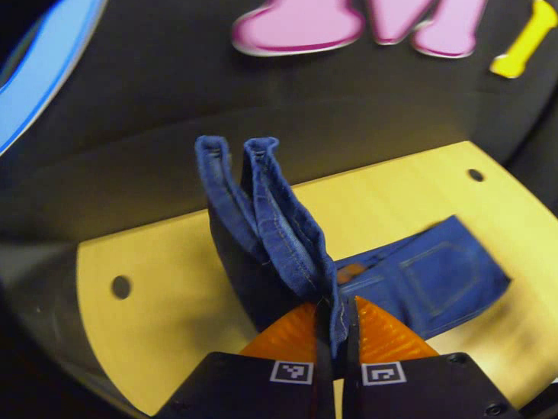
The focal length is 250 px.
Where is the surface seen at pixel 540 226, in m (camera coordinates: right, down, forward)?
(0.638, 0.072, 0.345)

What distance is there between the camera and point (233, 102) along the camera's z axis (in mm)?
232

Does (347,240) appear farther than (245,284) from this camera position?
Yes

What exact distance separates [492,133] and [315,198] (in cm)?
49.4

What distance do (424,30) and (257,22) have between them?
7.64 inches

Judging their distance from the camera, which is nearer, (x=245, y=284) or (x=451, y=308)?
(x=245, y=284)

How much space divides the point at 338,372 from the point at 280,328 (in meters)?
0.04

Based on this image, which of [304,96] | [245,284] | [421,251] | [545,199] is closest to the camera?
[245,284]

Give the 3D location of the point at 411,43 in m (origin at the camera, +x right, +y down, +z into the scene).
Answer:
(0.140, -0.220, 0.190)

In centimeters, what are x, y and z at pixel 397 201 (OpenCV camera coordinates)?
(23.2, -1.6, 44.0)

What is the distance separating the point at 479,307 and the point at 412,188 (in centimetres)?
30.8

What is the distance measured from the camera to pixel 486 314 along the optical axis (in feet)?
0.86

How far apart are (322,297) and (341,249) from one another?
0.28m

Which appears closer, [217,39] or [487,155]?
[217,39]

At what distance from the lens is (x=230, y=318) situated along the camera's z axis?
1.096 feet

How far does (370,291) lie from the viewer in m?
0.31

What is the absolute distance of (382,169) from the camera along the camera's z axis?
0.48 metres

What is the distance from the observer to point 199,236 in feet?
1.39

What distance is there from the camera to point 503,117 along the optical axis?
35.2 cm

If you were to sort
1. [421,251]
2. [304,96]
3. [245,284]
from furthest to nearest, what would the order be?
[421,251]
[304,96]
[245,284]

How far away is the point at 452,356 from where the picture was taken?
2.05 inches

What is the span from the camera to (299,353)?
7.8 centimetres

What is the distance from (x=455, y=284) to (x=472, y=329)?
10.0 cm
